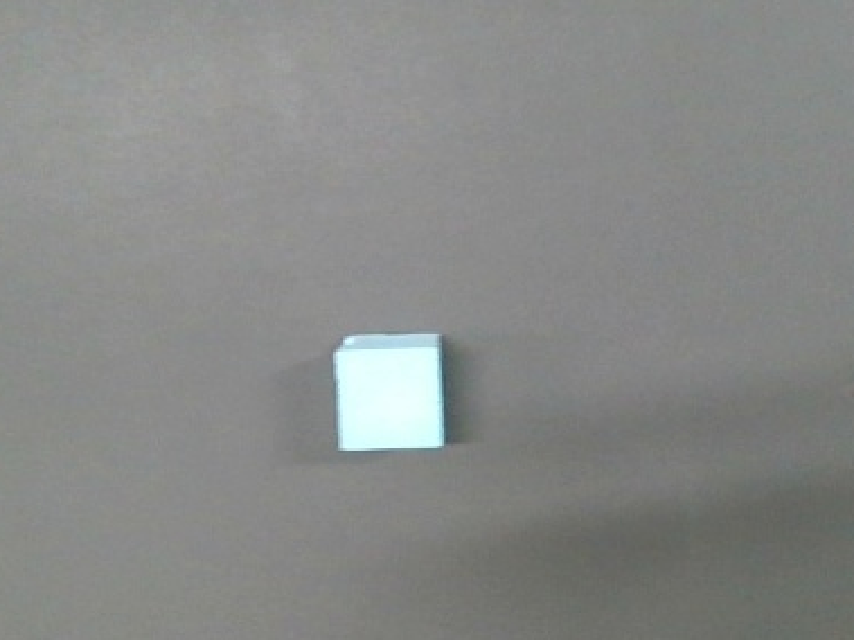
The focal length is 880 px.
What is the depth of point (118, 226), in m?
0.537
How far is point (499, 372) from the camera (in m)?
0.561
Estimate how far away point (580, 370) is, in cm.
56.0
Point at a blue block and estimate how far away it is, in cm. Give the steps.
Location: (388, 395)
Opposite edges: (334, 393), (447, 393)
Size in the image = 447 − 334 = 113 px
Real size ≈ 6.4 cm
Distance = focal length × real size ÷ size in the image = 880 × 6.4 ÷ 113 = 49.8 cm
